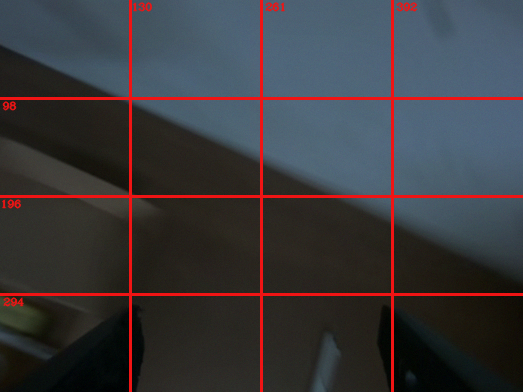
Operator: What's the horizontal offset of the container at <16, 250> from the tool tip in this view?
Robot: Around 9.8 inches to the left.
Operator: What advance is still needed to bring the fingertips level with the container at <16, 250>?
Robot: About 8.8 inches, forward only.
